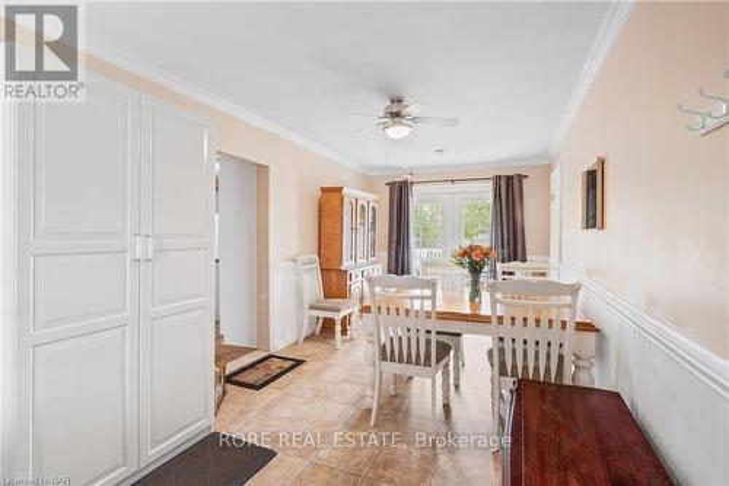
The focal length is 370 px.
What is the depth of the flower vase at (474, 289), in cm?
286.9
